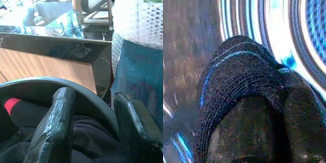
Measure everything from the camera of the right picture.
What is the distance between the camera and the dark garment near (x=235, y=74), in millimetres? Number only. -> 75
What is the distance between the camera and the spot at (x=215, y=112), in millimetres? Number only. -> 68
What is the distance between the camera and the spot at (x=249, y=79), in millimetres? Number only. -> 71
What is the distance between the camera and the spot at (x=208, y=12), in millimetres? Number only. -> 499
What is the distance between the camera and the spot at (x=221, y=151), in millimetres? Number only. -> 60
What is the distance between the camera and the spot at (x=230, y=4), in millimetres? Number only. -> 505
